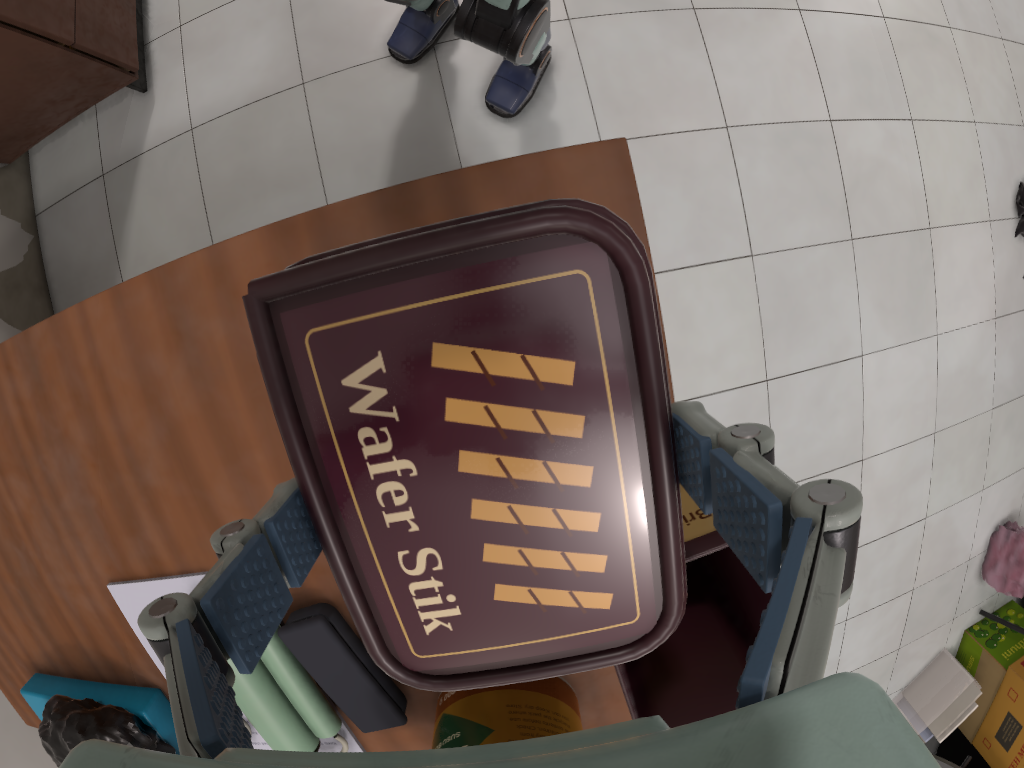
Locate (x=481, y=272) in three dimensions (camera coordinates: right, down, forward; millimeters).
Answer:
(-8, -31, 144)

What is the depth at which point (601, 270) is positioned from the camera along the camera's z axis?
144 millimetres

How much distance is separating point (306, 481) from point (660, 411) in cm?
11.0

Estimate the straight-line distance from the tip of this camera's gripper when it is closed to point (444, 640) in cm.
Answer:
6.2

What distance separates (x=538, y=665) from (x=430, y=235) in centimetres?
15.3

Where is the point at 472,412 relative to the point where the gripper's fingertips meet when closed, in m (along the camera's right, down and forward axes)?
(-0.004, -0.025, -0.014)

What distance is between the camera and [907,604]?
140.1cm

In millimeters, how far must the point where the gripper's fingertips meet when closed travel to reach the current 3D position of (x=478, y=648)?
64

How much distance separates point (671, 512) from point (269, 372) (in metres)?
0.131

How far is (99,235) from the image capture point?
3.440ft

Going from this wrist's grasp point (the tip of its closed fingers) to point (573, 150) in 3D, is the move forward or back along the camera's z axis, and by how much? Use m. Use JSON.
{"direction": "forward", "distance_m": 0.180}

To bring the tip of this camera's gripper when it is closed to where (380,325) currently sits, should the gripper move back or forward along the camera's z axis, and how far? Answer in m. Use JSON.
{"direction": "back", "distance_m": 0.020}

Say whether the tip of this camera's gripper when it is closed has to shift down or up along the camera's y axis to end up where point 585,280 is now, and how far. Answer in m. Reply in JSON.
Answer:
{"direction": "up", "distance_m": 0.062}

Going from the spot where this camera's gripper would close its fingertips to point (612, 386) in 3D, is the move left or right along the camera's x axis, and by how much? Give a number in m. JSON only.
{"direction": "right", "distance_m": 0.037}

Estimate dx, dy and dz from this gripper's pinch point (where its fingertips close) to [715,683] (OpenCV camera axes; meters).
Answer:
(0.144, 0.168, 0.131)

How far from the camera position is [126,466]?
398 millimetres

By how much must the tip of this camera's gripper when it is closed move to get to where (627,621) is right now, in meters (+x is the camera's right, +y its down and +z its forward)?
(0.049, 0.052, 0.007)

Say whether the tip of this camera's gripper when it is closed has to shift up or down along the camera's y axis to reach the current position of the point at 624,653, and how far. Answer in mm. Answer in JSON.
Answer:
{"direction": "down", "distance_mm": 66}

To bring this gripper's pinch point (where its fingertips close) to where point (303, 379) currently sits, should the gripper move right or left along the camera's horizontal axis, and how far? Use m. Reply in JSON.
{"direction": "left", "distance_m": 0.055}

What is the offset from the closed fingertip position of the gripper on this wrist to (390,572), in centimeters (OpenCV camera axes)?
(-3.3, 3.0, 0.0)
